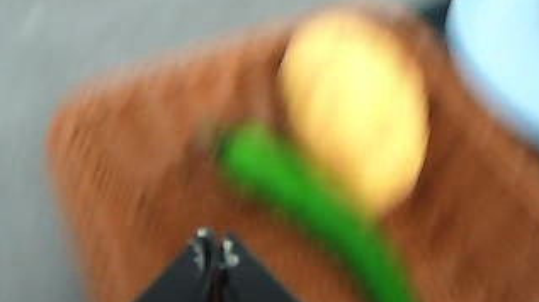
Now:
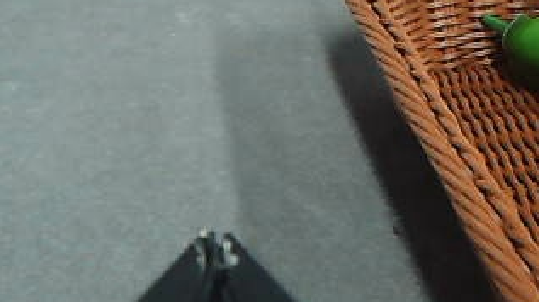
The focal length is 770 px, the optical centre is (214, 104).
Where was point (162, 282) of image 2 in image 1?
on the gripper
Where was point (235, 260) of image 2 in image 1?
on the gripper
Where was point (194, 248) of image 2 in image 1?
on the gripper
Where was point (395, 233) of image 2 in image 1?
out of view
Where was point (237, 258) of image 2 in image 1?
on the gripper
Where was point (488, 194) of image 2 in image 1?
out of view
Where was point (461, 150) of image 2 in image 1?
out of view
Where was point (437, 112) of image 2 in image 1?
out of view
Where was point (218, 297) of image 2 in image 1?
on the gripper
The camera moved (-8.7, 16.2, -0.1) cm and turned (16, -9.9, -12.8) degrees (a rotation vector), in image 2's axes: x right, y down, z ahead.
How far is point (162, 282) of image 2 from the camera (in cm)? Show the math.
Match in image 1: it moves with the camera, so can't triangulate
Depth by eye: about 11.0 cm
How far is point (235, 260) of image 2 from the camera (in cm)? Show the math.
Match in image 1: it moves with the camera, so can't triangulate
Depth by eye: about 11.8 cm
